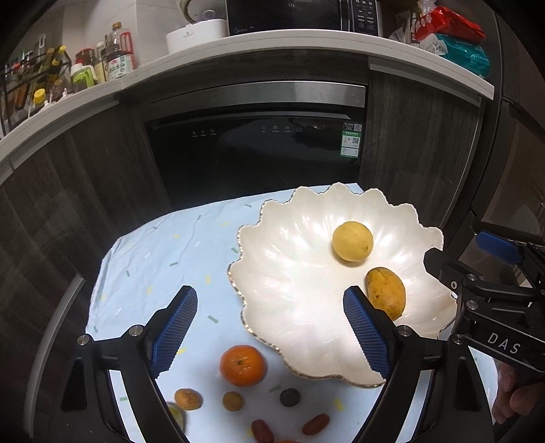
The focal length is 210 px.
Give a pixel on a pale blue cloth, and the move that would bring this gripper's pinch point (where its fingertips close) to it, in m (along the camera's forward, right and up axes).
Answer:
[159, 258], offset (0.184, -0.184, -0.011)

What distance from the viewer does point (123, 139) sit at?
45.4cm

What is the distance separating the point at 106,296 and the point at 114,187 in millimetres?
355

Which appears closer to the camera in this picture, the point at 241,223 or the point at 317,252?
the point at 317,252

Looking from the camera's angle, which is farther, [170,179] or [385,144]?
[170,179]

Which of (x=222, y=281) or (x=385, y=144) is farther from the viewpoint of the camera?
(x=385, y=144)

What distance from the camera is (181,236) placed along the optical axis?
1.150 feet

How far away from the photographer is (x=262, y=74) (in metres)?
0.35

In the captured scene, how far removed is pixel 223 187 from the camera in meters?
0.59

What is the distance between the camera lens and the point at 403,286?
21.1 centimetres

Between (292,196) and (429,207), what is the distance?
45.1 centimetres

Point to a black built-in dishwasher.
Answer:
[258,153]

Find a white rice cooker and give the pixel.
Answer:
(197, 30)

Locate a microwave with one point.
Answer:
(300, 13)

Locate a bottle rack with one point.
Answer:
[30, 78]

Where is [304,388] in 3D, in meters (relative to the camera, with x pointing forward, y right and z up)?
(0.174, 0.036, -0.167)

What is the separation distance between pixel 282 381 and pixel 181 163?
1.927 ft

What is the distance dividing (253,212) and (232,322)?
0.677 feet

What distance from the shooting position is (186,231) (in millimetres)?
359

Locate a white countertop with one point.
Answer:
(300,42)

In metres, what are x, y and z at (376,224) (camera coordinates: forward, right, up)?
(0.300, 0.168, 0.012)

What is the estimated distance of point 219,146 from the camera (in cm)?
49.8

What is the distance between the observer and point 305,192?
1.036 feet
